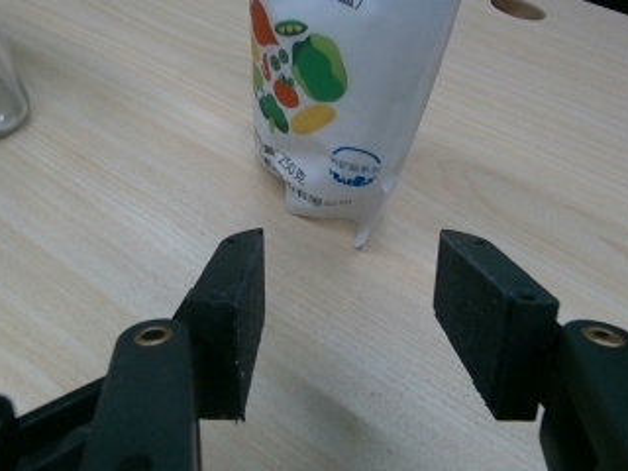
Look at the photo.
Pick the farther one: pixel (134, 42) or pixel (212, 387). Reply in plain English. That's pixel (134, 42).
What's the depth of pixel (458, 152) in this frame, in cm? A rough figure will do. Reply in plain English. The camera is 22 cm from pixel (458, 152).
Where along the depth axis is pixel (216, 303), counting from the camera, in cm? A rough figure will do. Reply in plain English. That's 7 cm.
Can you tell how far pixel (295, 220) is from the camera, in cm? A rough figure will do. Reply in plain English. Somewhere near 18 cm.
